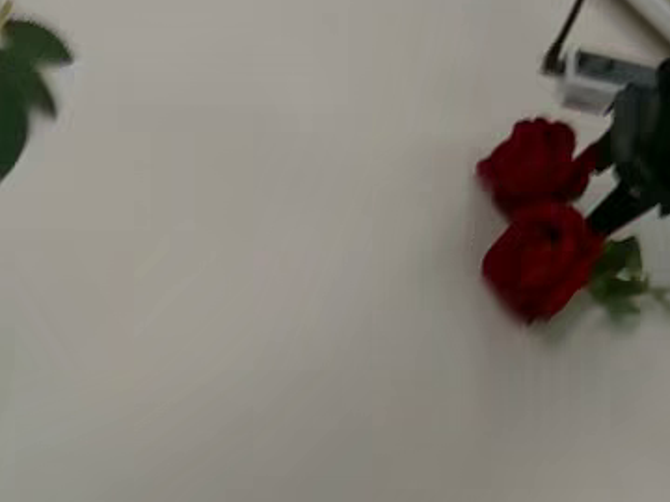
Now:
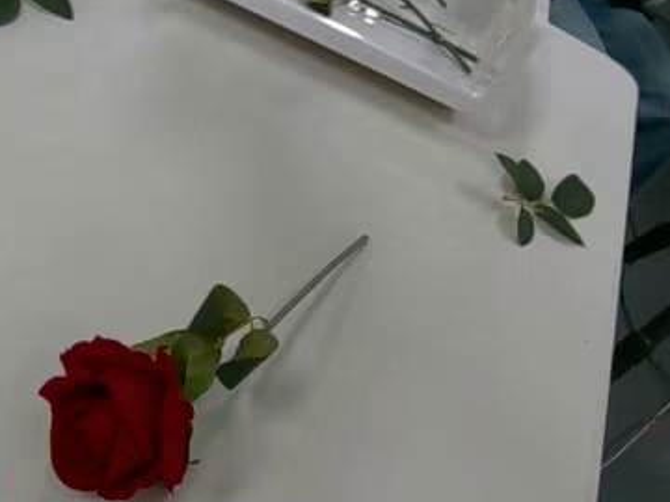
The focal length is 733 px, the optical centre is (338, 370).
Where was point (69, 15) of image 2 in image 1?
out of view
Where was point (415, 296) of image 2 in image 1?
out of view
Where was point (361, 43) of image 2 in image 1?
out of view
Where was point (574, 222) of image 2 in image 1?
out of view
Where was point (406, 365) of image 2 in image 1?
out of view
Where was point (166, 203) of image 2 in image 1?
hidden
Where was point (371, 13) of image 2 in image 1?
out of view
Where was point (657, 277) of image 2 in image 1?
out of view
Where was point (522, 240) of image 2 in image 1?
out of view
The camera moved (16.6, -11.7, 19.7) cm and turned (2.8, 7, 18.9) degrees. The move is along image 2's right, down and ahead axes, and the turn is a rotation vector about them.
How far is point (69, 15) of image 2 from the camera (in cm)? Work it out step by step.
In image 1: out of view, so can't triangulate
Estimated depth ≈ 61.9 cm
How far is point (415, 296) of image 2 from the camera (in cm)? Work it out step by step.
In image 1: out of view, so can't triangulate
Estimated depth ≈ 56.9 cm
